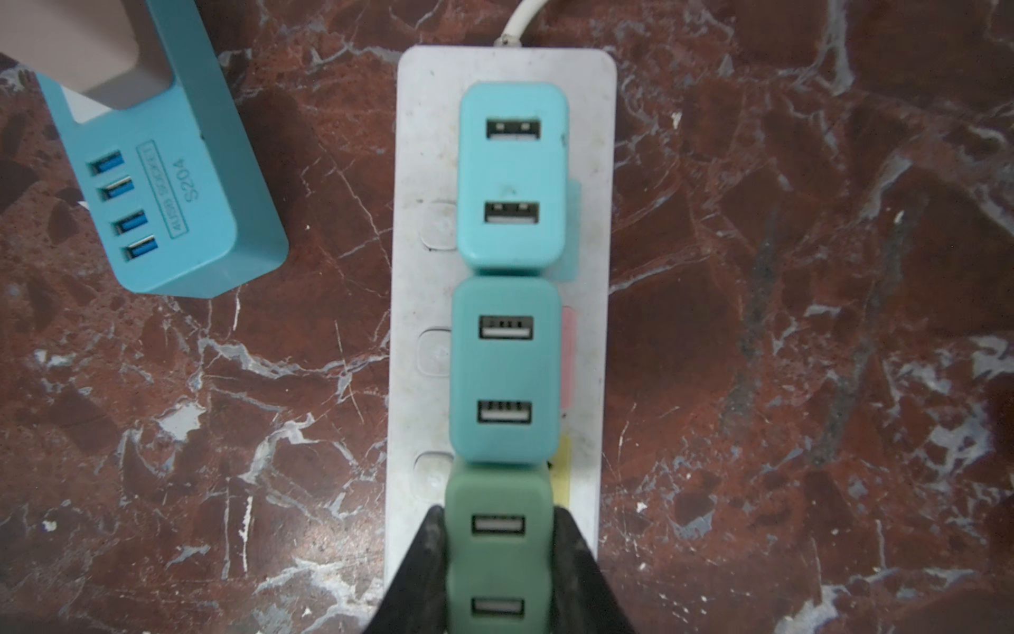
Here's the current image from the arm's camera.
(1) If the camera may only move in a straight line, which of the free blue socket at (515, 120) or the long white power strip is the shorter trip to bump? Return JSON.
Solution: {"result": "the free blue socket"}
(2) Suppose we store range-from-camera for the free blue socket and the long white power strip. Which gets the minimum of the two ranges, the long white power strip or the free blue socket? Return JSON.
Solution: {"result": "the free blue socket"}
